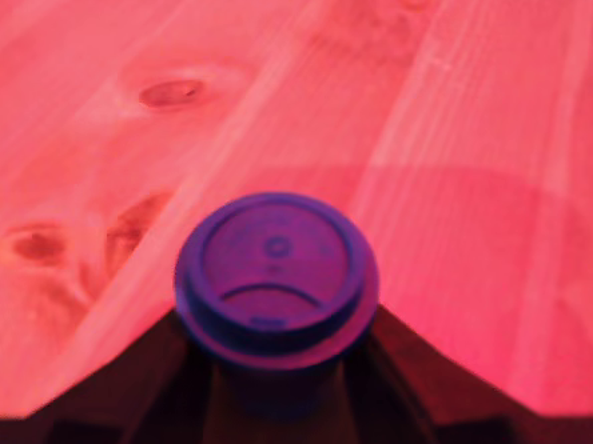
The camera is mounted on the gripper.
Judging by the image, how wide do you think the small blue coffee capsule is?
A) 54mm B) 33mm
B)
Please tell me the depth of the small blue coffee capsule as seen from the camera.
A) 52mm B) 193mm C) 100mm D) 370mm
C)
